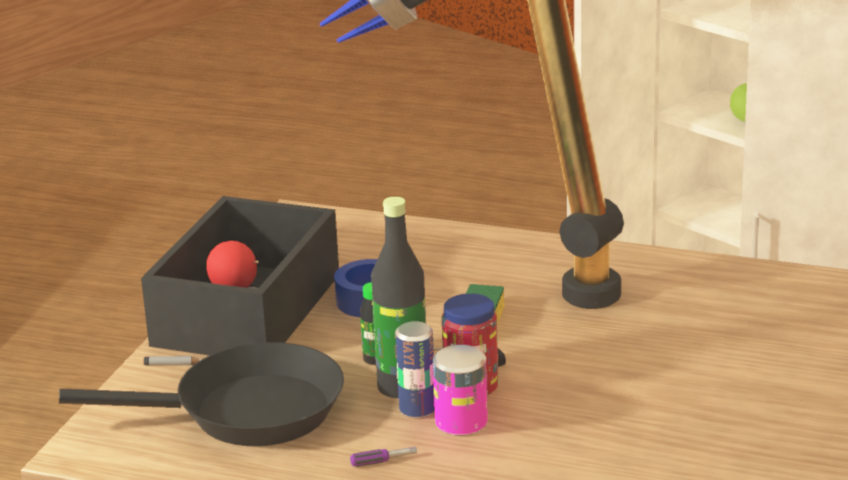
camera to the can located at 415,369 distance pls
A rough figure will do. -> 2.7 m.
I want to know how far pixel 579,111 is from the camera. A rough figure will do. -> 2.9 m.
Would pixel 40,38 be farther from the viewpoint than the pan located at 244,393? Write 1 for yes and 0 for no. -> 1
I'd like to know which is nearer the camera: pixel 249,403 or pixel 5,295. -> Pixel 249,403.
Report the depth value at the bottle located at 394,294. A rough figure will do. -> 2.7 m.
